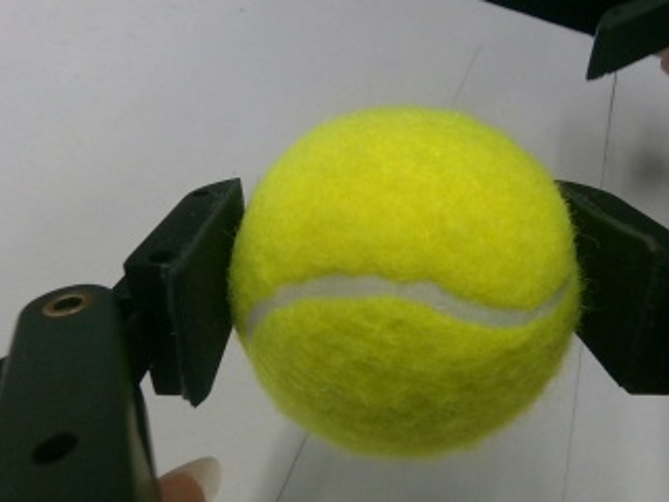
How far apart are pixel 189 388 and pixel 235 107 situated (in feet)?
0.636

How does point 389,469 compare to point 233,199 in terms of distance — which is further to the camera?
point 389,469

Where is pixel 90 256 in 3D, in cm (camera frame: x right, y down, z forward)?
(-9.8, 0.2, 19.0)

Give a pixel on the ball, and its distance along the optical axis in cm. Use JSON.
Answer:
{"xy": [404, 283], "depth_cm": 5.9}

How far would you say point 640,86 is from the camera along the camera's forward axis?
11.66 inches

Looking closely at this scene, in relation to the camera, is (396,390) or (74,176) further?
(74,176)

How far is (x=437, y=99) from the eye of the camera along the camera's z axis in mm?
267

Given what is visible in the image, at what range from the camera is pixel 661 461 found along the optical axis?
0.532 feet

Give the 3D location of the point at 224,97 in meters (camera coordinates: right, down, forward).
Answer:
(-0.059, -0.083, 0.250)

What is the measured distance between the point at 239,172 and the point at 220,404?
0.109 m

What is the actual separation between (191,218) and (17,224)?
0.485 ft

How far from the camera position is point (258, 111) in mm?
246

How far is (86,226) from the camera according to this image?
19.7cm

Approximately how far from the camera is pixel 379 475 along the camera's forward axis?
154 millimetres

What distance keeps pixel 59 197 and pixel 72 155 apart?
0.99 inches

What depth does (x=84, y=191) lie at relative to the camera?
20.7 cm

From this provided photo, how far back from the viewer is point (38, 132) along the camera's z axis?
223mm

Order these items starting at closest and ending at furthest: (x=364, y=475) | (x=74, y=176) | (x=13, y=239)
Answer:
(x=364, y=475) → (x=13, y=239) → (x=74, y=176)
